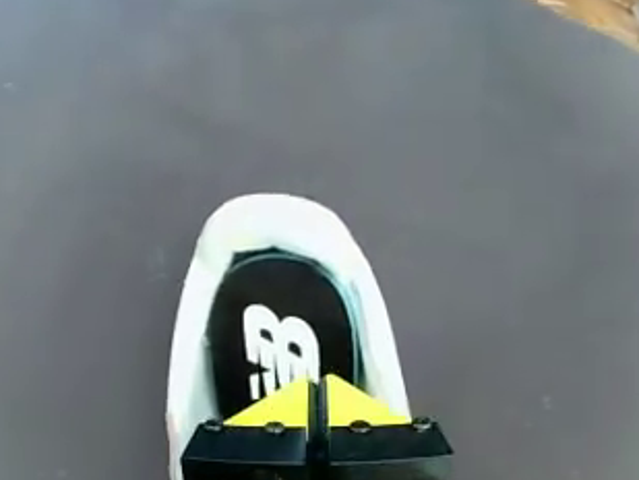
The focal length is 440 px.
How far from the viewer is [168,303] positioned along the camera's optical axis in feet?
0.811

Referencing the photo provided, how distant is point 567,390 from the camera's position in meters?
0.231

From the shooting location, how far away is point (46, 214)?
0.868ft

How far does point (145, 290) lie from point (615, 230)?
32.2 centimetres

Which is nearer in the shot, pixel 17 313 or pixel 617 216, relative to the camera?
pixel 17 313

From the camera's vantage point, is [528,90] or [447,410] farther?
[528,90]

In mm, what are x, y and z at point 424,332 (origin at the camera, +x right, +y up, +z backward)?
(61, -54, -244)

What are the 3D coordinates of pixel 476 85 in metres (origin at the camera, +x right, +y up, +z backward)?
(0.121, 0.116, -0.305)

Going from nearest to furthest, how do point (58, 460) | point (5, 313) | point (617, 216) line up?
point (58, 460)
point (5, 313)
point (617, 216)

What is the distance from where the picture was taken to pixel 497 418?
22.6 cm

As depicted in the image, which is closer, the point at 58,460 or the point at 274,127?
the point at 58,460

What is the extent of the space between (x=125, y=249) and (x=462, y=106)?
253mm

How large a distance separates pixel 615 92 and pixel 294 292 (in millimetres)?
346

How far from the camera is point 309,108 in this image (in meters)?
0.294

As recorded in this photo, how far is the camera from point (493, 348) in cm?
24.0

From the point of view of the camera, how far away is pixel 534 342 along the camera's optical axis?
0.241 metres

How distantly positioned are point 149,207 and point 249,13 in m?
0.185

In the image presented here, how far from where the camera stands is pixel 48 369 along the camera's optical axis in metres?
0.230

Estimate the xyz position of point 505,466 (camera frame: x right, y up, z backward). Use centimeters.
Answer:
(10.8, -13.5, -21.6)

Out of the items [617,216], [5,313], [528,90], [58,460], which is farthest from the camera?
[528,90]

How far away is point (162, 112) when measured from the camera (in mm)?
292

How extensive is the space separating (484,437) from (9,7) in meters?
0.585

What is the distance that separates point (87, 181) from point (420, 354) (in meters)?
0.245
